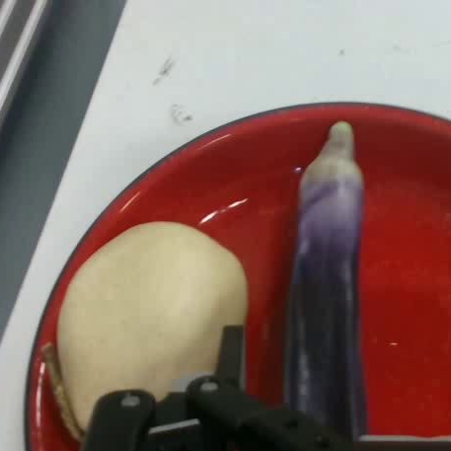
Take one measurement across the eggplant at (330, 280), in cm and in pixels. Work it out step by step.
Real span ≈ 2.7 cm
Opposite edges: (291, 281), (357, 280)
Span in the image = √((357 - 291)² + (281 - 280)²) = 66 px
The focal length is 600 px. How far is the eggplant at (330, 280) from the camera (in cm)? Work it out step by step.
Distance = focal length × real span / span in the image = 600 × 2.7 / 66 = 24.5 cm
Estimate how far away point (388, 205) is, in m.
0.286
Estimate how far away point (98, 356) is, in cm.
22.1
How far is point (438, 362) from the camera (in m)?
0.257
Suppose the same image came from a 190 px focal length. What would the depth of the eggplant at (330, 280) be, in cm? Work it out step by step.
Distance = focal length × real span / span in the image = 190 × 2.7 / 66 = 7.8 cm
